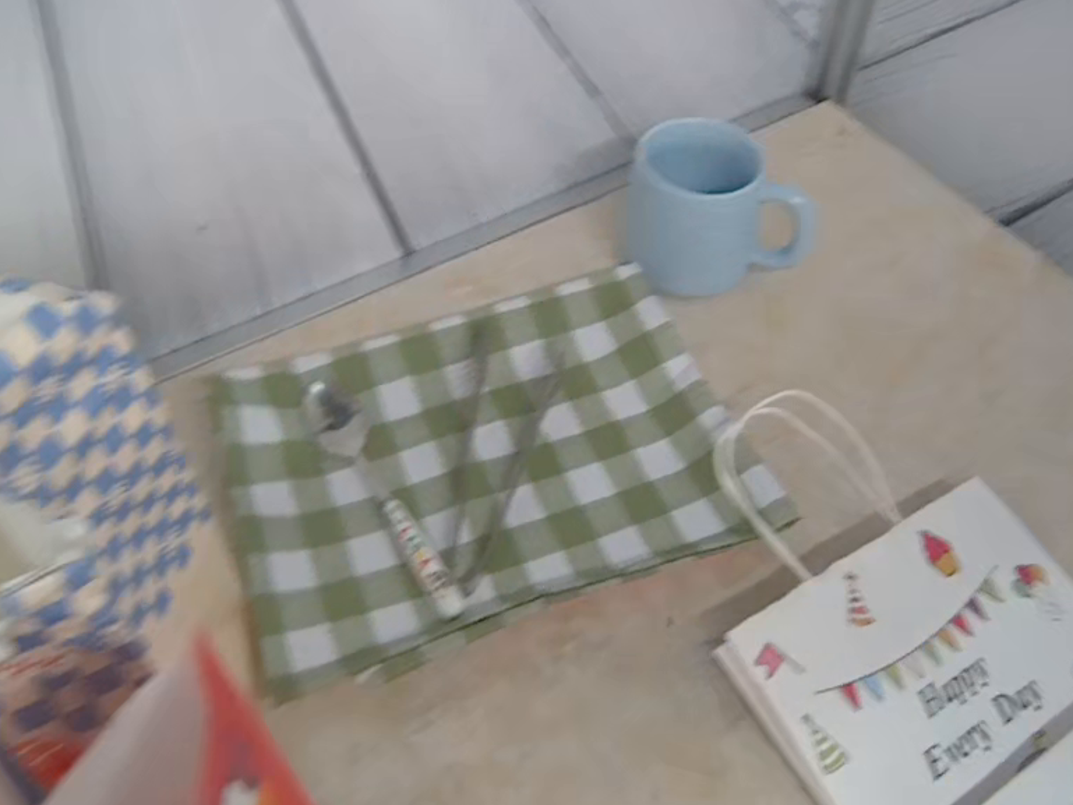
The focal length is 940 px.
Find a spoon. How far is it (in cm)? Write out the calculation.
Position in the image: (335, 413)
Edges: (311, 382), (463, 610)
Span in pixels = sqrt((463 - 311)^2 + (610 - 382)^2) = 274 px
Physical span: about 17.3 cm
Depth = focal length * physical span / span in pixels = 940 * 17.3 / 274 = 59.4 cm
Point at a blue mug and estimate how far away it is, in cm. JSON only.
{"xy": [698, 175], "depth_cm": 67.0}
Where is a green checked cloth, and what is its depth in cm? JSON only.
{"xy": [624, 507], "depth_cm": 55.9}
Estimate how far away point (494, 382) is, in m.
0.613
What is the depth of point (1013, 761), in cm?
47.5
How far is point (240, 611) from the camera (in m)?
0.506
